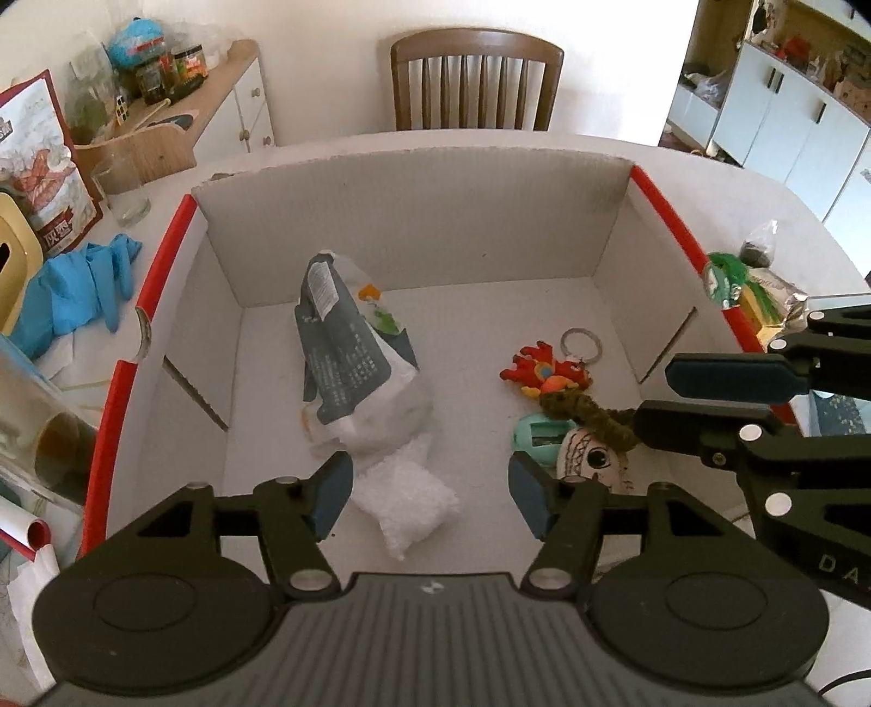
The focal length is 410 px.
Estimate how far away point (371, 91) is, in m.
0.89
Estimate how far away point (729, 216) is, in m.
0.38
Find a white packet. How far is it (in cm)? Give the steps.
Position in the image: (406, 503)
Opposite edges: (384, 457), (434, 530)
Span in the image = √((434 − 384)² + (530 − 457)²) = 88 px
Physical span ≈ 4.5 cm
Depth = focal length × physical span / span in the image = 410 × 4.5 / 88 = 21.0 cm
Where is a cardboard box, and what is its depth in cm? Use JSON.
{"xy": [414, 234], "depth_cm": 24.8}
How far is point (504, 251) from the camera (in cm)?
26.6
